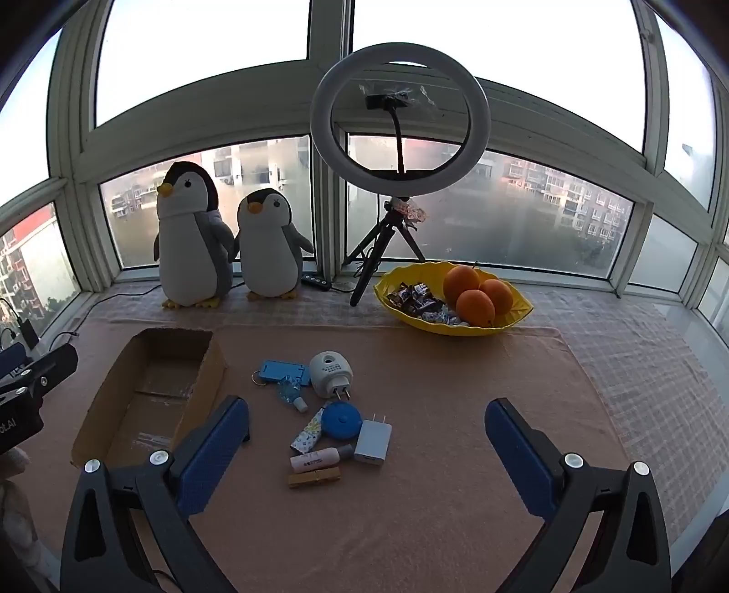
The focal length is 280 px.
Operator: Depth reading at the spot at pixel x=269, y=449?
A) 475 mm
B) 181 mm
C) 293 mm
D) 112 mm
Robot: C)
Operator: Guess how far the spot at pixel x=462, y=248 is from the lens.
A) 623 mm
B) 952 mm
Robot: A)
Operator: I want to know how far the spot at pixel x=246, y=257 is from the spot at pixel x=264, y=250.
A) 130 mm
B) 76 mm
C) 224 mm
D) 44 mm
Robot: D)
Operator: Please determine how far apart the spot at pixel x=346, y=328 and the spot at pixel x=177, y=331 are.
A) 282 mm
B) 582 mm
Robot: A)
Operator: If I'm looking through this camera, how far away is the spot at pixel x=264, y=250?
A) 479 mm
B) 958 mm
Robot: A)
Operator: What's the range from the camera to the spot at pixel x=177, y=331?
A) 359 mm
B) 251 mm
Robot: A)
